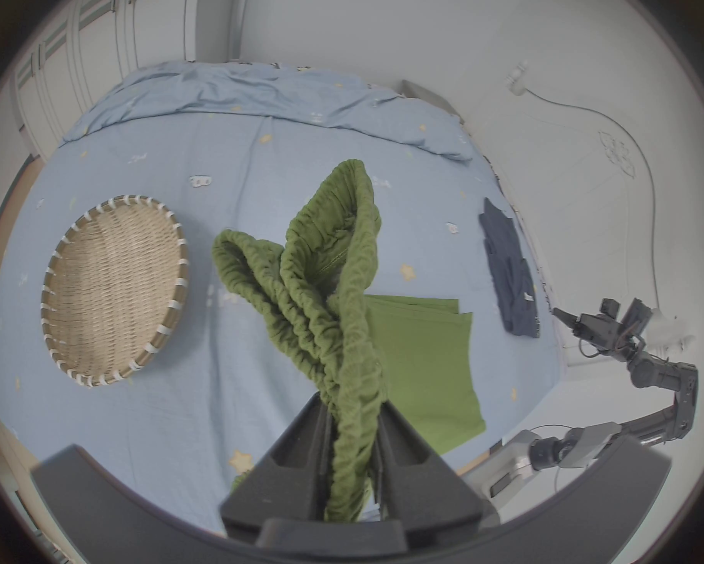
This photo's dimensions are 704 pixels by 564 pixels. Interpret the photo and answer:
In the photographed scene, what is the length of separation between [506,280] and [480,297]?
0.141 meters

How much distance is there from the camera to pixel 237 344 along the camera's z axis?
25.1cm

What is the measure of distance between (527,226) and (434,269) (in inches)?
28.91

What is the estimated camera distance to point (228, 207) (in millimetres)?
314

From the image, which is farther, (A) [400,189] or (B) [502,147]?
(B) [502,147]

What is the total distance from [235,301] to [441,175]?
2.298 ft

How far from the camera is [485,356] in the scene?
39.8cm

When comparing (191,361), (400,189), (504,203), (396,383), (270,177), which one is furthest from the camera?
(504,203)

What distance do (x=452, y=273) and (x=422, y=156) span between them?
17.34 inches

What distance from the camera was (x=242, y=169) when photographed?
0.351 meters

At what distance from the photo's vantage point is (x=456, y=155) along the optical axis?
25.63 inches

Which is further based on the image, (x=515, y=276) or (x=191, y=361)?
(x=515, y=276)

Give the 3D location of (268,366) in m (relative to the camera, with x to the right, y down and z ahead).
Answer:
(-0.118, 0.120, 0.256)

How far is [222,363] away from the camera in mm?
235

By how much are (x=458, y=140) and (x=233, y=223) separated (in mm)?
864

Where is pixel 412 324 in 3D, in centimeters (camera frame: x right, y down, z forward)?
(10.8, 7.5, 34.4)

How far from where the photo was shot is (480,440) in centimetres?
32.1

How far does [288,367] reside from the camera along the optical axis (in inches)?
10.42

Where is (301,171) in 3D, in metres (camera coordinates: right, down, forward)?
(-0.110, -0.241, 0.397)

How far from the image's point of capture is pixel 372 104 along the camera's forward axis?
53.1 centimetres

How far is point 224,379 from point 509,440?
665 millimetres

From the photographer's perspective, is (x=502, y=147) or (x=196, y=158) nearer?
(x=196, y=158)

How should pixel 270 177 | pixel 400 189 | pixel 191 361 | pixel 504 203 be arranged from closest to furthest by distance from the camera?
1. pixel 191 361
2. pixel 270 177
3. pixel 400 189
4. pixel 504 203
